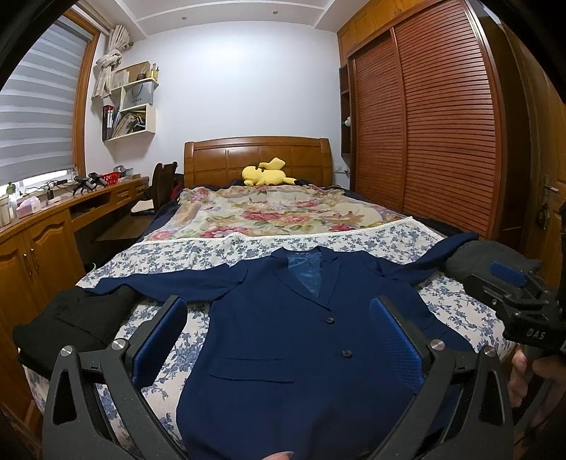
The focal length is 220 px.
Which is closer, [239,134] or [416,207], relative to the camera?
[416,207]

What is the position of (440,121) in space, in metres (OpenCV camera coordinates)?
(0.828, -0.586, 0.758)

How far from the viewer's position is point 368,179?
1.588 meters

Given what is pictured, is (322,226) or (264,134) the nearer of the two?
(322,226)

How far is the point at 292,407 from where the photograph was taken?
0.217 m

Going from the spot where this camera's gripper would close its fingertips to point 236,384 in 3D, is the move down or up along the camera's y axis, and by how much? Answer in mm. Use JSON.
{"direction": "down", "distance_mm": 170}

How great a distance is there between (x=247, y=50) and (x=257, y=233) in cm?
202.2

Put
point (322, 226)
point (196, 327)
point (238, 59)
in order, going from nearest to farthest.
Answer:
point (196, 327) → point (322, 226) → point (238, 59)

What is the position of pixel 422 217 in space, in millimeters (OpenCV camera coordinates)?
(811, -112, 1027)

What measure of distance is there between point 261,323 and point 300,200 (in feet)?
4.204

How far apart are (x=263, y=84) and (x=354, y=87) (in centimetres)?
88.0

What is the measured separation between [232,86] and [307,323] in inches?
85.97

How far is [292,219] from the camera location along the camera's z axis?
111.1 centimetres

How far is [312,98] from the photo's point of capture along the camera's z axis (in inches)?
74.13

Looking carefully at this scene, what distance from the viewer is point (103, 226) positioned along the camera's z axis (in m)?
1.202

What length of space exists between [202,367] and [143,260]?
0.531 meters

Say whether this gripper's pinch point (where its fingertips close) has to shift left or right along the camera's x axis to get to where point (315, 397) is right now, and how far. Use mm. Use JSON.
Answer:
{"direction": "right", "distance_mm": 50}

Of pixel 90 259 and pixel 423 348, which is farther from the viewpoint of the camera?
pixel 90 259

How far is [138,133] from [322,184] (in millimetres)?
1888

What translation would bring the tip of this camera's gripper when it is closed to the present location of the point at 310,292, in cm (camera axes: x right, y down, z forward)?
(8.0, 9.7, 38.1)

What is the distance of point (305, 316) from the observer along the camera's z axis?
0.416 metres

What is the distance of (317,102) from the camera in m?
1.905

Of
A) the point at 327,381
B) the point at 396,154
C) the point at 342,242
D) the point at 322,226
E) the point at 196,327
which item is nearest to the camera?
the point at 327,381

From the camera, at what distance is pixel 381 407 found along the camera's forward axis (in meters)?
0.197

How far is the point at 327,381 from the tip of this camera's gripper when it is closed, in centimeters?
22.0

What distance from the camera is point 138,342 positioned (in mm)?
65

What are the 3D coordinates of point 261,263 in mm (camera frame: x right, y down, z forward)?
(-47, 73, 616)
